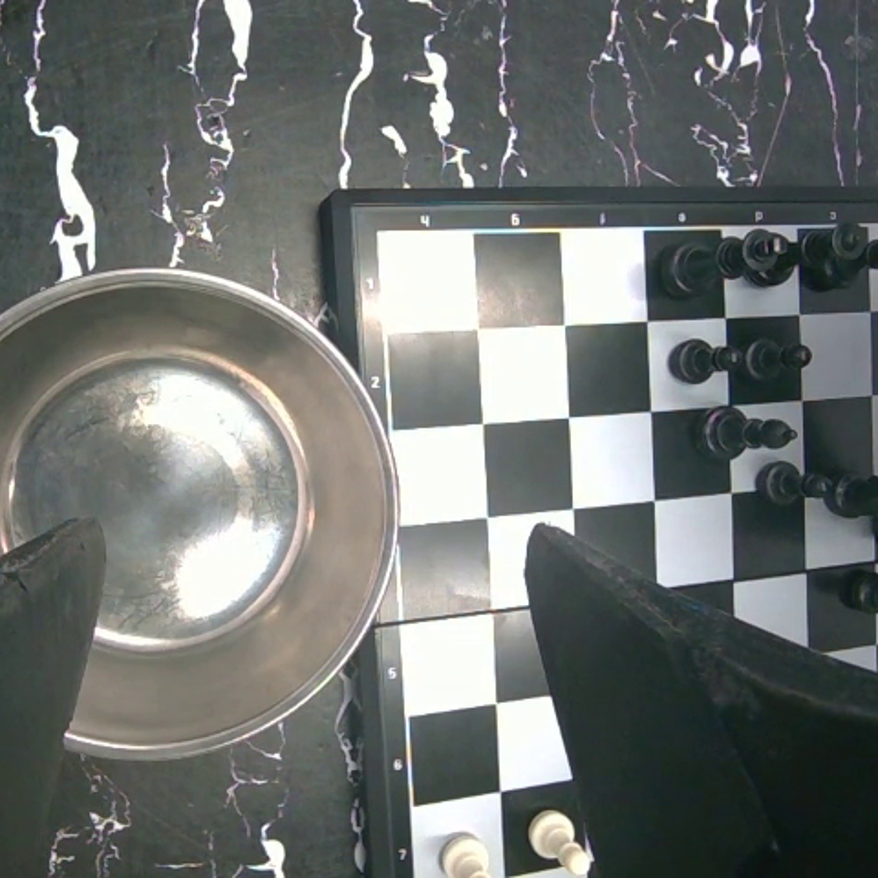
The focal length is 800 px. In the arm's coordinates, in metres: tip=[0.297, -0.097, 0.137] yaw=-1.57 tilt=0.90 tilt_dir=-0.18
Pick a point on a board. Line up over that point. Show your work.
Board: pixel (507, 328)
Where the gripper would land: (238, 499)
Error right in the image ≈ 0.088 m
Error up in the image ≈ 0.058 m
Image right, in the arm's axes = (cos(yaw), sin(yaw)) = (cos(-1.57), sin(-1.57)) = (0.001, -1.000)
Image up, in the arm's axes = (-sin(yaw), cos(yaw)) = (1.000, 0.001)
Move = error right × image right + error up × image up = 0.088 × (0.001, -1.000) + 0.058 × (1.000, 0.001) = (0.058, -0.088) m
Target = tip + move = (0.297, -0.097) + (0.058, -0.088) = (0.355, -0.185) m
Length of the move = √(0.058² + (-0.088)²) = 0.105 m
Already lined up (within 0.02 m)? 0.105 ≥ 0.02, so no
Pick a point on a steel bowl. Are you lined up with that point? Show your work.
Steel bowl: pixel (147, 406)
Where the gripper would land: (238, 499)
Error right in the image ≈ -0.029 m
Error up in the image ≈ 0.030 m
Image right, in the arm's axes = (cos(yaw), sin(yaw)) = (cos(-1.57), sin(-1.57)) = (0.001, -1.000)
Image up, in the arm's axes = (-sin(yaw), cos(yaw)) = (1.000, 0.001)
Move = error right × image right + error up × image up = -0.029 × (0.001, -1.000) + 0.030 × (1.000, 0.001) = (0.030, 0.029) m
Target = tip + move = (0.297, -0.097) + (0.030, 0.029) = (0.327, -0.068) m
Length of the move = √(0.030² + 0.029²) = 0.042 m
Lined up (within 0.02 m)? 0.042 ≥ 0.02, so no
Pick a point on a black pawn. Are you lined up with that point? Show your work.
Black pawn: pixel (695, 361)
Where the gripper would land: (238, 499)
Error right in the image ≈ 0.156 m
Error up in the image ≈ 0.049 m
Image right, in the arm's axes = (cos(yaw), sin(yaw)) = (cos(-1.57), sin(-1.57)) = (0.001, -1.000)
Image up, in the arm's axes = (-sin(yaw), cos(yaw)) = (1.000, 0.001)
Move = error right × image right + error up × image up = 0.156 × (0.001, -1.000) + 0.049 × (1.000, 0.001) = (0.049, -0.156) m
Target = tip + move = (0.297, -0.097) + (0.049, -0.156) = (0.346, -0.253) m
Length of the move = √(0.049² + (-0.156)²) = 0.164 m
Lined up (within 0.02 m)? 0.164 ≥ 0.02, so no
